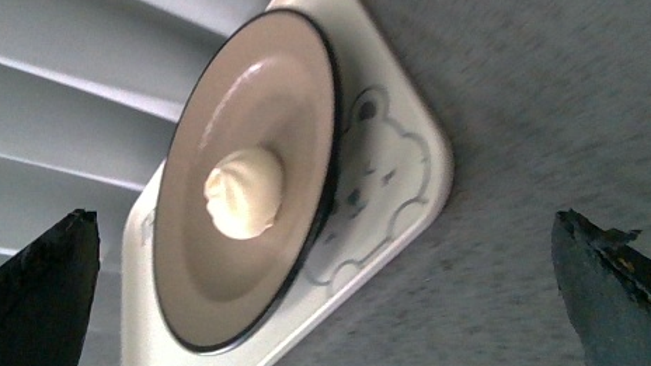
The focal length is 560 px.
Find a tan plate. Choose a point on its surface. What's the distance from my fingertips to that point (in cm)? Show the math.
Where the fingertips would meet: pixel (309, 227), depth ≈ 10.0 cm
Tan plate: pixel (267, 91), depth ≈ 39.0 cm
Ahead = object depth − fingertip depth = 39.0 − 10.0 = 29.0 cm
Right of the fingertips ≈ -0.7 cm
Down from the fingertips ≈ -3.0 cm
Total distance = √(ahead² + right² + down²) = √(29.0² + (-0.7)² + (-3.0)²) = 29.2 cm
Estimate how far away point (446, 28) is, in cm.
30.6
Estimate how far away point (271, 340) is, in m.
0.34
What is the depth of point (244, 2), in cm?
49.0
